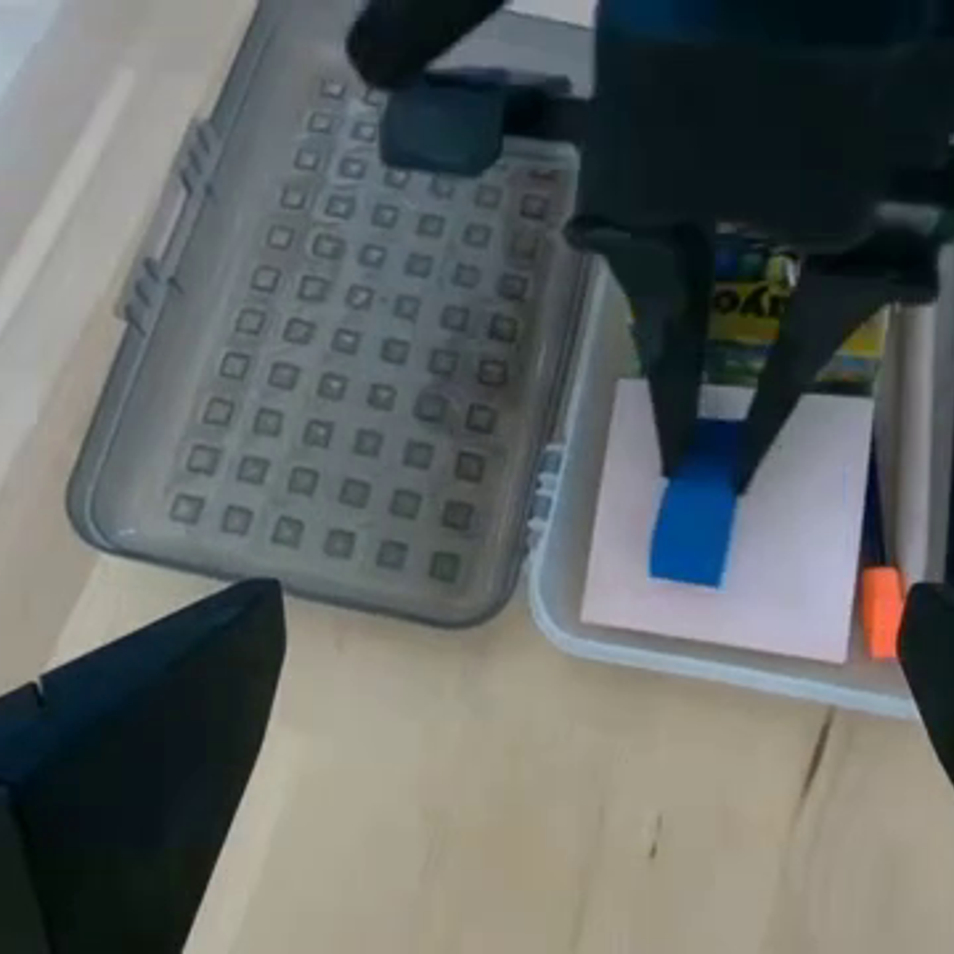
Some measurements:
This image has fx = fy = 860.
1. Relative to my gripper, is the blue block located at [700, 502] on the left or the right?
right
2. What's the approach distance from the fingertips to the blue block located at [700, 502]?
around 4.7 inches
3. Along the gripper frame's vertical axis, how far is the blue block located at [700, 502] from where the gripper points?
1.1 inches down
